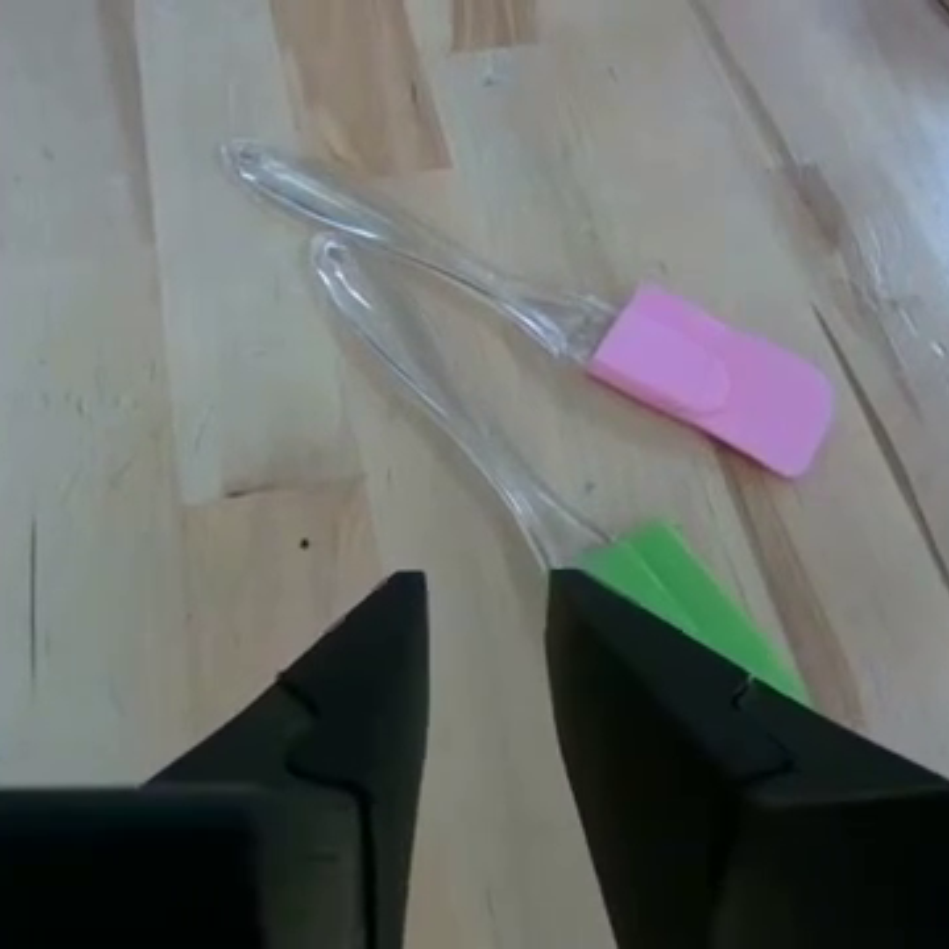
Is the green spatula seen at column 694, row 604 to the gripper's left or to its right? Right.
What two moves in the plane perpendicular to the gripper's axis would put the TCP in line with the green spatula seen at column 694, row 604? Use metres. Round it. 0.05 metres to the right; 0.04 metres down.
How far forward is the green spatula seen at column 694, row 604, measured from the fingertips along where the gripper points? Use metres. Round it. About 0.08 metres.
